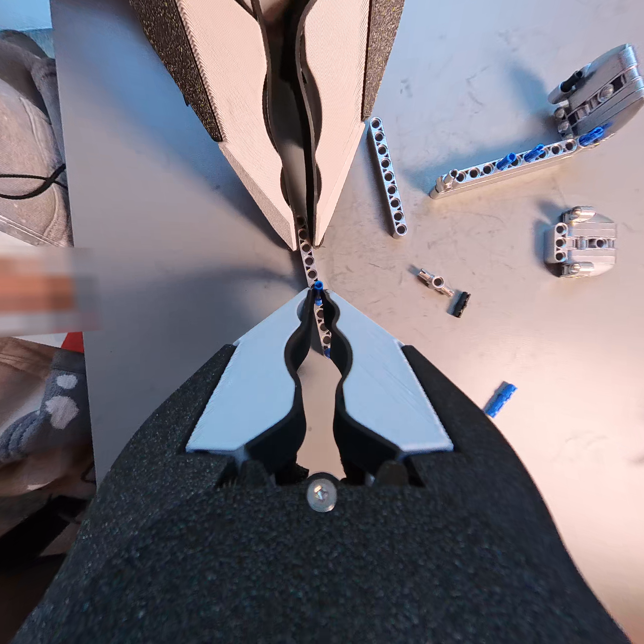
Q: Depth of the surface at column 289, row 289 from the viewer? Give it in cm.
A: 16.9 cm
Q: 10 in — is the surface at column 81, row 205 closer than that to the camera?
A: yes
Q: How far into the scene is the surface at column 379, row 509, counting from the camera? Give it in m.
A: 0.050 m
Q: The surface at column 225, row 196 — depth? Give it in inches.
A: 6.6 in
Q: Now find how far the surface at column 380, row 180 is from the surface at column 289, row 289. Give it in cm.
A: 8.8 cm
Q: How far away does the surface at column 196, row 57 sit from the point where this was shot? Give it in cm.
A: 9.4 cm
